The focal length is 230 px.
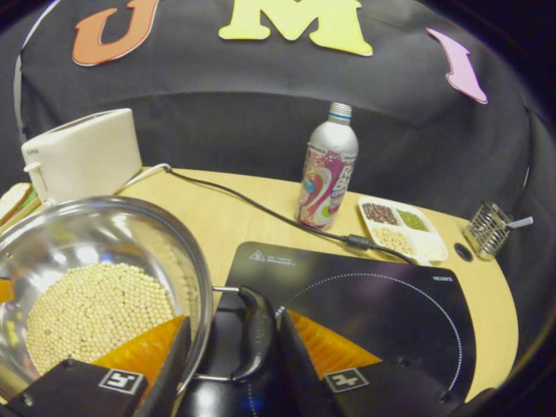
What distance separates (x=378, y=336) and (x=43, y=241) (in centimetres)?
35.2

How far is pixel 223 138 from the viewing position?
52.2 centimetres

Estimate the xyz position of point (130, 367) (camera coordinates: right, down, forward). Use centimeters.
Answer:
(-6.0, 7.8, 6.0)

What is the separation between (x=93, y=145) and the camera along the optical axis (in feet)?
0.829

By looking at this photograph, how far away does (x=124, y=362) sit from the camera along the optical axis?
2.41 inches

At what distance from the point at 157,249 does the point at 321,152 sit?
0.744 ft

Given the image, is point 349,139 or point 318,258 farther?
point 349,139

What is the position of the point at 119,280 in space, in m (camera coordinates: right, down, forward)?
(-0.152, 0.078, 0.172)

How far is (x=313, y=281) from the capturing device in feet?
0.618

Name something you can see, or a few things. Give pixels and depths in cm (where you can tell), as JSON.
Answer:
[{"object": "power cable", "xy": [267, 209]}, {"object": "bottle", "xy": [326, 177], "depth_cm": 28.9}, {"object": "black induction cooktop", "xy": [379, 305], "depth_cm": 17.3}, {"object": "wire holder", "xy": [489, 229]}, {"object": "compartment dish", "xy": [401, 230], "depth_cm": 34.9}]

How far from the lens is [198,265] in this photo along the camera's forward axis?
146 mm

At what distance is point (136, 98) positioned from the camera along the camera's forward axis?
416 millimetres

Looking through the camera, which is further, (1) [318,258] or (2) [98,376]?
(1) [318,258]

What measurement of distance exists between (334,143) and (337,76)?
12.50 inches

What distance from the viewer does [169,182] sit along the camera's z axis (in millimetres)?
400

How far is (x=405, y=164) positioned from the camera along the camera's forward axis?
21.12 inches

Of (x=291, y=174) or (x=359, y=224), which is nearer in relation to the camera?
(x=359, y=224)

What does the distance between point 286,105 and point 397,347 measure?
529 millimetres
